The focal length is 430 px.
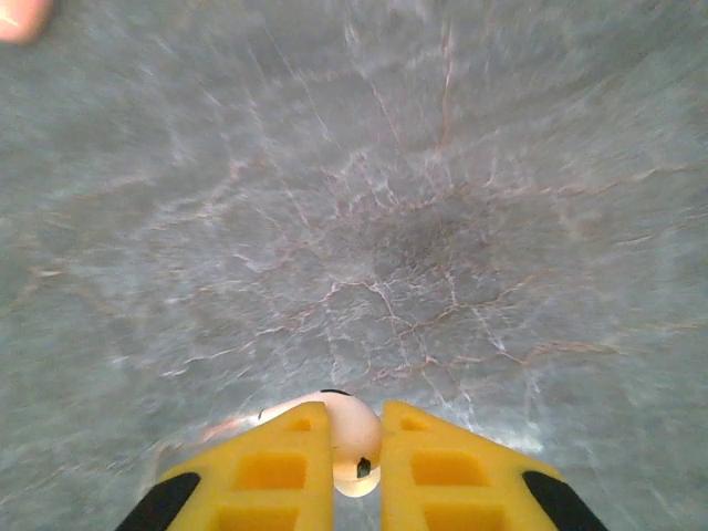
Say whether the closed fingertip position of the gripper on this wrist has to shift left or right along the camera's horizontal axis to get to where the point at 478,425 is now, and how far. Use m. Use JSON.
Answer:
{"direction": "right", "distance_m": 0.044}

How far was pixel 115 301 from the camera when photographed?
18.3 centimetres

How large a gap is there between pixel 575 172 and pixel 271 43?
0.383 ft

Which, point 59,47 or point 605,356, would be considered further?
point 59,47

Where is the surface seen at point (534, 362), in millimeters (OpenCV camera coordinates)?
(62, 36, 152)

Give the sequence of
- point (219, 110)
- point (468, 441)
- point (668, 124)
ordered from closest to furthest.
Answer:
point (468, 441)
point (668, 124)
point (219, 110)

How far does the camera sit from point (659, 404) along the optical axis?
14.6 cm

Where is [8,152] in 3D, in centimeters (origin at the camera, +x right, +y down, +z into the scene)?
(-15.2, -4.8, 18.5)

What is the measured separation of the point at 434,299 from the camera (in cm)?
15.7

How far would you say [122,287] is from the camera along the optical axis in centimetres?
18.2

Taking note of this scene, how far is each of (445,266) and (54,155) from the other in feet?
0.552

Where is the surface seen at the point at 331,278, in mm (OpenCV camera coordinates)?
(-10, 6, 163)

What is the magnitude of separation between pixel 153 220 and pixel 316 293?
0.074 meters

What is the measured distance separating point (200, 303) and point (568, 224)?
5.56 inches

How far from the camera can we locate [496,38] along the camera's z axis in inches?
5.64

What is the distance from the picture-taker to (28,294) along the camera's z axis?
192 mm

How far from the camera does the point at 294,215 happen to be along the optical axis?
0.164 meters

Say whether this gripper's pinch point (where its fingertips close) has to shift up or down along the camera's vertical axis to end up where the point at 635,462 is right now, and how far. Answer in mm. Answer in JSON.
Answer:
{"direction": "down", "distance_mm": 35}

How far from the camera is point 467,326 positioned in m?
0.156

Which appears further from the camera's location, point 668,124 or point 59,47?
point 59,47

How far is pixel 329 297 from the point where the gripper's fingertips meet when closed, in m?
0.075

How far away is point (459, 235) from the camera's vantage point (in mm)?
153

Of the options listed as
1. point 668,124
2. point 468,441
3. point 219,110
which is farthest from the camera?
point 219,110

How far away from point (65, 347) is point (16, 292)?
3.4 centimetres

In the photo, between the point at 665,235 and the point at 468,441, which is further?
the point at 665,235

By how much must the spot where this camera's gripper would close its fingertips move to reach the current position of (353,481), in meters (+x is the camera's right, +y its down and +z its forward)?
(-0.001, 0.010, -0.005)

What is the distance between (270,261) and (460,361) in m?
0.081
